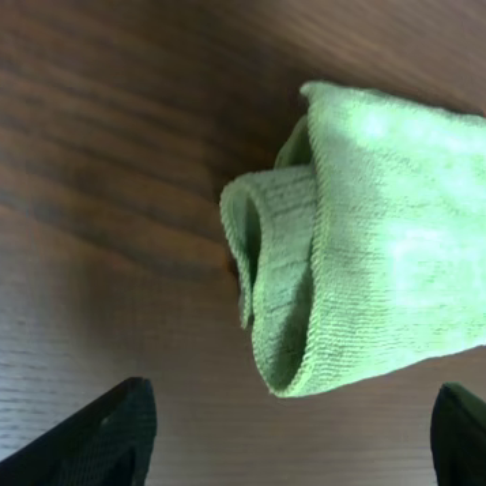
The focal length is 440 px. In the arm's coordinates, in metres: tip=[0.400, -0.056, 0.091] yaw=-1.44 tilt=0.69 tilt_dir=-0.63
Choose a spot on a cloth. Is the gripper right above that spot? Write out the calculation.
Cloth: at (370, 229)
Going straight down, the gripper lands at: (169, 332)
Offset right in the image ~ 0.064 m
Offset up in the image ~ 0.042 m
Image right, in the arm's axes = (cos(yaw), sin(yaw)) = (cos(-1.44), sin(-1.44)) = (0.130, -0.991)
Image up, in the arm's axes = (-sin(yaw), cos(yaw)) = (0.991, 0.130)
Move = offset right * image right + offset up * image up = 0.064 * (0.130, -0.991) + 0.042 * (0.991, 0.130) = (0.050, -0.058) m
New position = tip + move = (0.400, -0.056) + (0.050, -0.058) = (0.450, -0.114) m
Distance to move = sqrt(0.050**2 + (-0.058)**2) = 0.077 m
Lined up (within 0.02 m)? 0.077 >= 0.02, so no
